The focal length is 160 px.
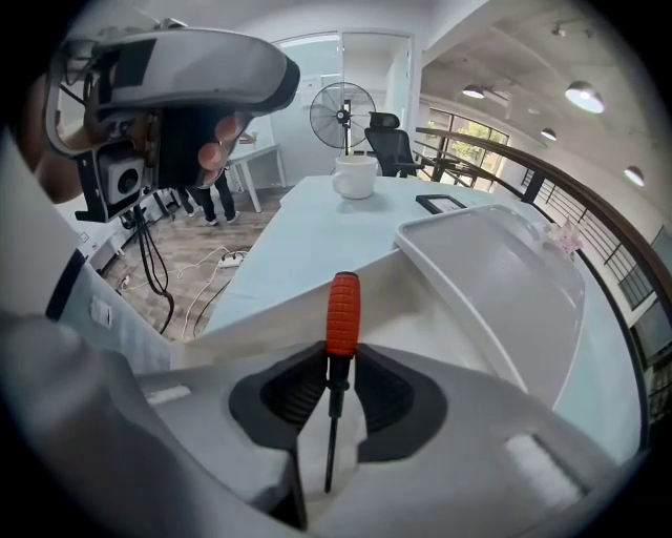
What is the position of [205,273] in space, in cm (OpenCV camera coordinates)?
(-121.5, 8.3, 119.7)

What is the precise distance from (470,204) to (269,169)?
3017 millimetres

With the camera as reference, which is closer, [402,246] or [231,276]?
[402,246]

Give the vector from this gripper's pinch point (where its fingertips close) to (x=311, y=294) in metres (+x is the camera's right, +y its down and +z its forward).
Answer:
(-0.016, -0.027, 0.028)

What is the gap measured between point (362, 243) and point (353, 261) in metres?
0.046

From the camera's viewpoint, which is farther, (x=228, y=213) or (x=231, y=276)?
(x=228, y=213)

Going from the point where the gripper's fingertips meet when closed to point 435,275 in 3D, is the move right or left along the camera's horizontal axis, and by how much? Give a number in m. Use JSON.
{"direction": "right", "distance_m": 0.079}

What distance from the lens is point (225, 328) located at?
11.5cm

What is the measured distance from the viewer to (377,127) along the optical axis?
47.90 inches

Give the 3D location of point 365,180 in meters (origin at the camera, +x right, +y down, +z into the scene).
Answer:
(0.064, -0.198, 0.344)

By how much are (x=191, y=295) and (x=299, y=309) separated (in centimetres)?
150.3

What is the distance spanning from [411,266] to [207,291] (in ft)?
4.832

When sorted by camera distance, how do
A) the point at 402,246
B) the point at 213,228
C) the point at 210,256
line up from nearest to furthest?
the point at 402,246 < the point at 210,256 < the point at 213,228

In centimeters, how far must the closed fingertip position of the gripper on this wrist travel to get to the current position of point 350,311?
2.5

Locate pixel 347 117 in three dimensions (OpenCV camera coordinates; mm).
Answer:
(107, -1851, 1563)

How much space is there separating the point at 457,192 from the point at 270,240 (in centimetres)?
57.3

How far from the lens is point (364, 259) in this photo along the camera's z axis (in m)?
0.244

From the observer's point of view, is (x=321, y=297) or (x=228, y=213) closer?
(x=321, y=297)

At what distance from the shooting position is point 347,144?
1881 mm

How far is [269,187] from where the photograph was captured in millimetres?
2612

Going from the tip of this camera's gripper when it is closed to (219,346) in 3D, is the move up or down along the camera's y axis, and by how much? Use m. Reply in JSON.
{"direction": "down", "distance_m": 0.026}

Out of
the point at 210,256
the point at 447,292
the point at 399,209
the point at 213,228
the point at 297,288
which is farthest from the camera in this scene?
the point at 213,228

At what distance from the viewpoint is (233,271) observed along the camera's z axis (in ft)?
3.967

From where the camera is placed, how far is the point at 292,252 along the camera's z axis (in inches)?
10.29

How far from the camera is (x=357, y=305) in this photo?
0.370ft

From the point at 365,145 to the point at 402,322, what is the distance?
3.397 meters

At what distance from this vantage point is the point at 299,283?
0.218 meters
